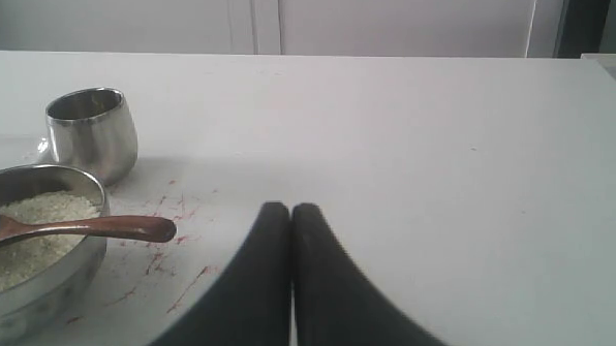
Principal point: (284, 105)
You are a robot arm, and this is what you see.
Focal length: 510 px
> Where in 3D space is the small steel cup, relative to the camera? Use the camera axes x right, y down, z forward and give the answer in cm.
-17.1, 2.6, 45.3
